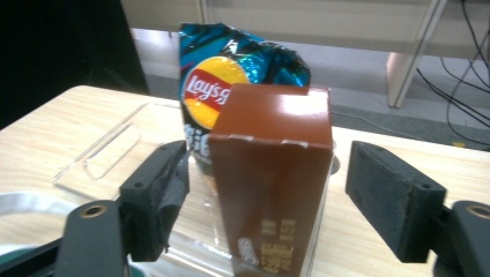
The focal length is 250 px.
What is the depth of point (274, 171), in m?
0.108
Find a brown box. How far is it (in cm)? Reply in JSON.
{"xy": [271, 146], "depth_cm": 10.0}
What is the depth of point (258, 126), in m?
0.107
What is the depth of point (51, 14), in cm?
110.5
